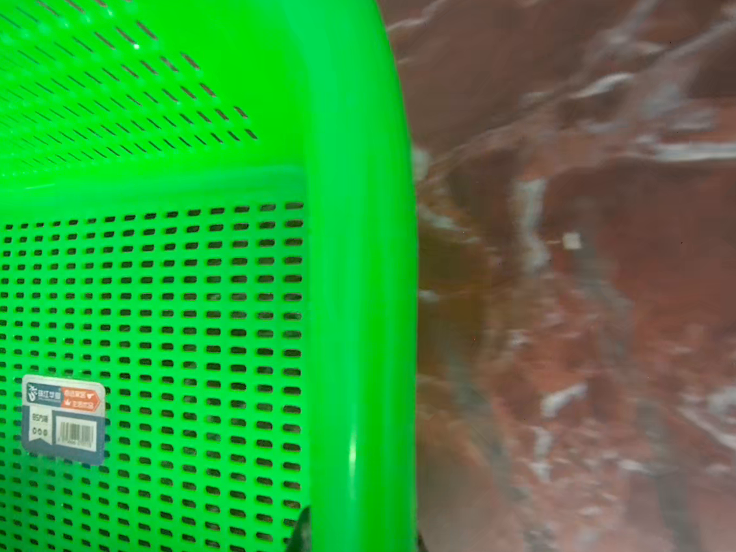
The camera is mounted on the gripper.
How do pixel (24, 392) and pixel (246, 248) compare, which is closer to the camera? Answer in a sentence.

Pixel (246, 248) is the nearer one.

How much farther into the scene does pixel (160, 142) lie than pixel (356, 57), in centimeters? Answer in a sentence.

Pixel (160, 142) is farther by 9.0cm.

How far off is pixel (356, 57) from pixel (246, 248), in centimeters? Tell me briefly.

Straight line: 11.4cm.

